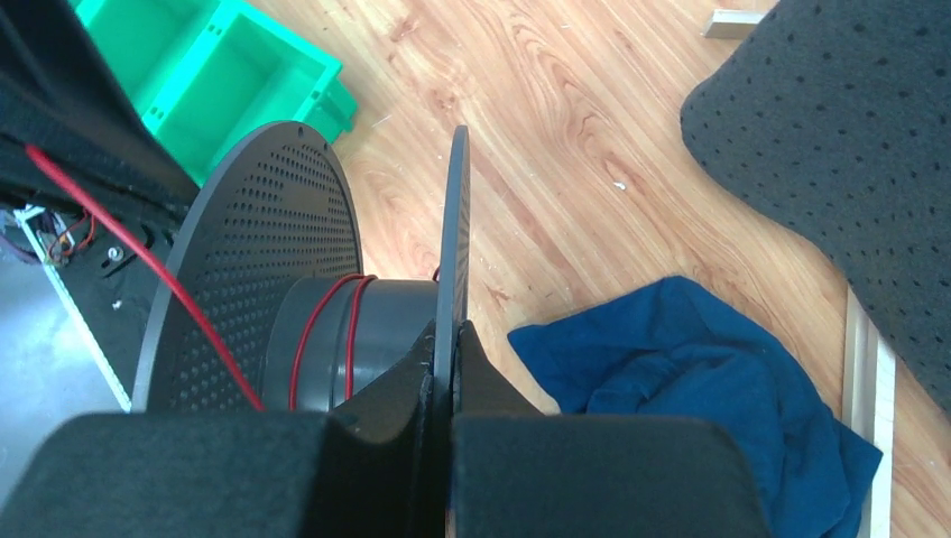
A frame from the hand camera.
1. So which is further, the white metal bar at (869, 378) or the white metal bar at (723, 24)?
the white metal bar at (723, 24)
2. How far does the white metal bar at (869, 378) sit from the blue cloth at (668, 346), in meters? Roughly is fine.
roughly 0.15 m
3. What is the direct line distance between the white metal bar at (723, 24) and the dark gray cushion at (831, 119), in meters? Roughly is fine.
roughly 0.20 m
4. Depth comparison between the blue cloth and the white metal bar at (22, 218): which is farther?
the white metal bar
